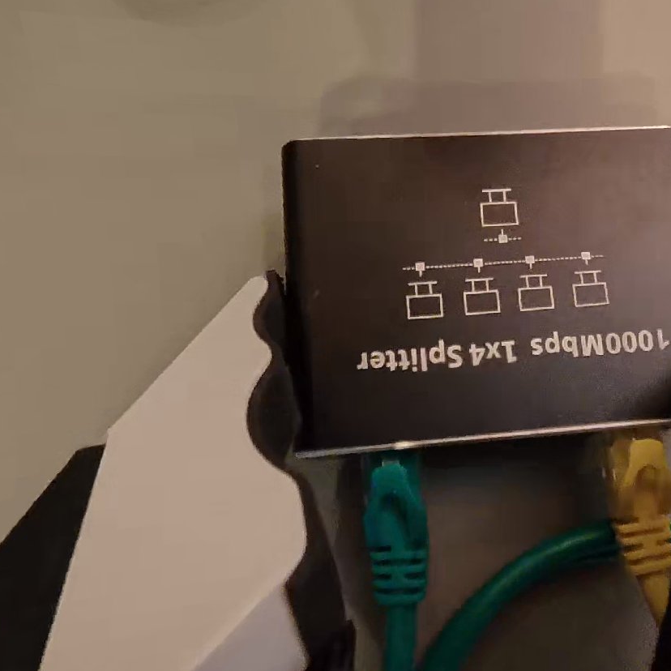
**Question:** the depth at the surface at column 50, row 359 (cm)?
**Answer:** Maybe 16.9 centimeters.

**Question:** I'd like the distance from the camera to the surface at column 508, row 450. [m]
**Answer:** The depth is 0.144 meters.

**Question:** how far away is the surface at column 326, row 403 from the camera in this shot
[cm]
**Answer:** The depth is 12.3 centimeters.

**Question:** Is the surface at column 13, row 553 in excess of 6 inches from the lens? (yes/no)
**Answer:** No

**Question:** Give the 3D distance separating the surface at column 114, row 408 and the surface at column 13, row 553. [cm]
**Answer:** Roughly 8.2 centimeters.

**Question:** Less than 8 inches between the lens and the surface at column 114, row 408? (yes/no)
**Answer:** Yes

